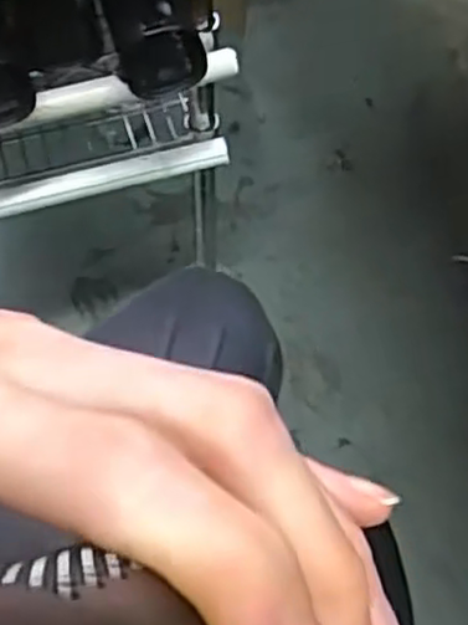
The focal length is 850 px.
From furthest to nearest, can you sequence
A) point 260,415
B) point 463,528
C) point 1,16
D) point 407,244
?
point 407,244 > point 463,528 > point 1,16 > point 260,415

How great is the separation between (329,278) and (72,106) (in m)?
0.541

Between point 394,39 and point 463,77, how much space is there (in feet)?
0.397

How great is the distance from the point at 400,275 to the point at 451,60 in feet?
1.253

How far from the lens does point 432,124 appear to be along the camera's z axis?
1221 millimetres

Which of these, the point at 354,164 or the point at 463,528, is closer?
the point at 463,528

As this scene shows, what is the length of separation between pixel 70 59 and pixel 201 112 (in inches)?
6.24

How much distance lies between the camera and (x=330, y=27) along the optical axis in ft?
4.217

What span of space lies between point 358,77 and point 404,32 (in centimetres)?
10.3

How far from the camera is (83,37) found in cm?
64.1

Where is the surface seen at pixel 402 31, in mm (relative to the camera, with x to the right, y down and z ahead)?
(261, -431, 1261)

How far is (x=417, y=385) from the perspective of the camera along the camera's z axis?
1.047 m

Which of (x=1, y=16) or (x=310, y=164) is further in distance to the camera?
(x=310, y=164)

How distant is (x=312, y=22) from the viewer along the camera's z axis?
4.245 ft

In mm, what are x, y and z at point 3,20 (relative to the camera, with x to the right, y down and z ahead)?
(-171, -215, 605)

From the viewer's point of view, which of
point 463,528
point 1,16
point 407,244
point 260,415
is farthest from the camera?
point 407,244

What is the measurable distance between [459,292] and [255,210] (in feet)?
0.977

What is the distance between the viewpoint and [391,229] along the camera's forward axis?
3.836ft

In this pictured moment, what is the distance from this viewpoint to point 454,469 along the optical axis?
3.335 feet

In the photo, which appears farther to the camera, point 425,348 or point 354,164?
point 354,164

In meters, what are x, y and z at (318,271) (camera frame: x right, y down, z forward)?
(0.113, -0.056, 1.134)

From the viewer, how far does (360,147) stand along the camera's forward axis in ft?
4.029

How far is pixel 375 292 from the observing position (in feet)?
3.655
